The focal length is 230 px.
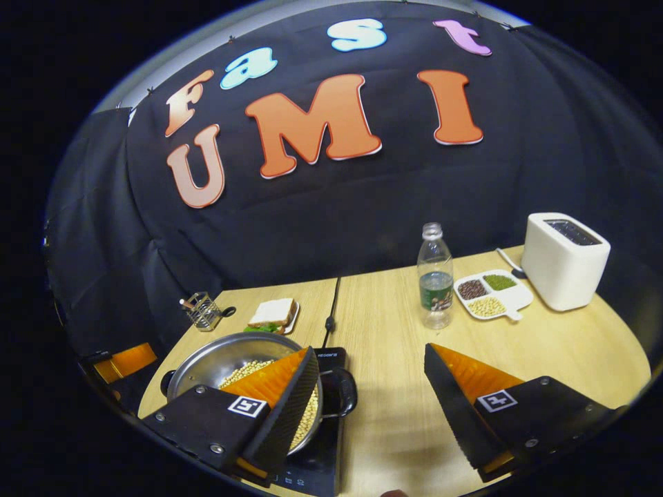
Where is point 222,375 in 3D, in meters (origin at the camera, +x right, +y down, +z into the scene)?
(-0.215, 0.258, 0.307)

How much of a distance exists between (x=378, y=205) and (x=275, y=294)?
44.0 cm

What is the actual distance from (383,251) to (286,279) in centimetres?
35.8

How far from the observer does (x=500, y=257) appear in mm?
498

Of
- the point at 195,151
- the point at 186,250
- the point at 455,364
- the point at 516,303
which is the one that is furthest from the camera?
the point at 186,250

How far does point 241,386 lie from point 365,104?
0.67 m

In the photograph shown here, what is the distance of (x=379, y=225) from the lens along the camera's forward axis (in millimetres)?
647

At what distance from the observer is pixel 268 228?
69.2cm

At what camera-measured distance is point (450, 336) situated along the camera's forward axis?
1.114 feet

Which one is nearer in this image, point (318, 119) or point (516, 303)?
point (516, 303)

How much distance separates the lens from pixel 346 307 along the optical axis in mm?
526

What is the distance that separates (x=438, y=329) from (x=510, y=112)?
2.478 ft

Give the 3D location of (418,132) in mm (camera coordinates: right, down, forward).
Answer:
(226, -368, 499)

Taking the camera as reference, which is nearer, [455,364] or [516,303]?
[455,364]

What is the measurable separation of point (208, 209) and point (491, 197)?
93.0 centimetres

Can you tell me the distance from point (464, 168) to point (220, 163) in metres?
0.74

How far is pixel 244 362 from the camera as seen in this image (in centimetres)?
33.0

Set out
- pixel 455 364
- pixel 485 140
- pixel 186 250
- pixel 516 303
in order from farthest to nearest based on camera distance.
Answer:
1. pixel 186 250
2. pixel 485 140
3. pixel 516 303
4. pixel 455 364

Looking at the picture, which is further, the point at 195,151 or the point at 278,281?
the point at 278,281

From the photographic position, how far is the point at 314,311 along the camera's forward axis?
53.8 cm

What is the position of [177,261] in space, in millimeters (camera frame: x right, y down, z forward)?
(-676, 55, 784)

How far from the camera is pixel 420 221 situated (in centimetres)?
62.2

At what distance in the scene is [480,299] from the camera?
37.2 cm
